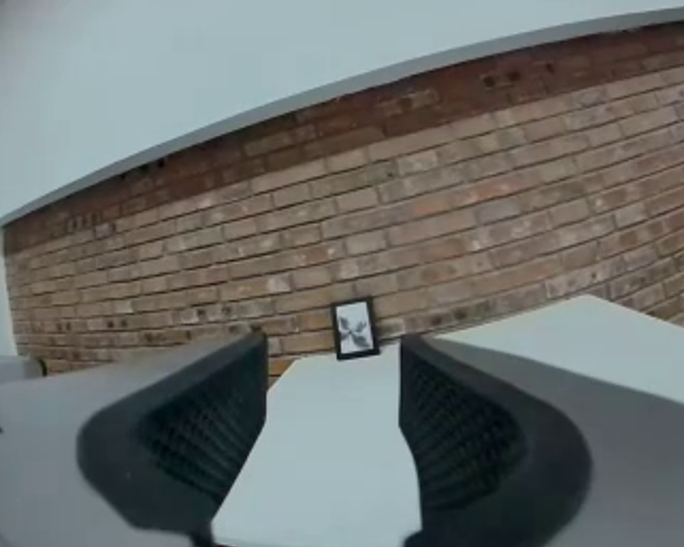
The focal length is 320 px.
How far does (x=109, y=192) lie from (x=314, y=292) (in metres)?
0.873

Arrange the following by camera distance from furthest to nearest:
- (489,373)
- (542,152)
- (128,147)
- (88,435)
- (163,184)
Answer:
(163,184), (128,147), (542,152), (489,373), (88,435)

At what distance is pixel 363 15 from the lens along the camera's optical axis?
634mm

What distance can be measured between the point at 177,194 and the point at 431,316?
0.852 m

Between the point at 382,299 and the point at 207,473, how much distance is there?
78.9 centimetres

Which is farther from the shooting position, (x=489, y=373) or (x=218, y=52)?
(x=218, y=52)

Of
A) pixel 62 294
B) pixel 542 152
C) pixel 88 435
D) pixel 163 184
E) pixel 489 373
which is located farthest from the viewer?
pixel 62 294

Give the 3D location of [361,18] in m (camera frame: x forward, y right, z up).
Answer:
(0.636, 0.054, 0.633)

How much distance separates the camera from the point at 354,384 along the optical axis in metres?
0.681

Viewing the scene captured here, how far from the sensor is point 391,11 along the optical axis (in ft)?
2.031

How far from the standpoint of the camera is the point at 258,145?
34.56 inches

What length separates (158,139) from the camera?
792 mm

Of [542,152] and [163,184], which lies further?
[163,184]

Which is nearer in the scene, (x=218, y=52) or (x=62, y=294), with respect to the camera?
(x=218, y=52)

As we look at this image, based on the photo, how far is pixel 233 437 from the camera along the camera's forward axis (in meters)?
0.091

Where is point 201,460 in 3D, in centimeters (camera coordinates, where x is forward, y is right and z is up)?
(7.6, -3.4, -4.8)

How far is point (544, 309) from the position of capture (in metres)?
0.762

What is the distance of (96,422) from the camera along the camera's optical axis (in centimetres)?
4.9

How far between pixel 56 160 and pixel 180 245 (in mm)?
624

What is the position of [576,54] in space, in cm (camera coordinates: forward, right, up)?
(65.2, 68.6, 57.6)

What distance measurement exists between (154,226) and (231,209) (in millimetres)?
311

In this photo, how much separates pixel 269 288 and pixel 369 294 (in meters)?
0.284

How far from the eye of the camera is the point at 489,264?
0.789 m
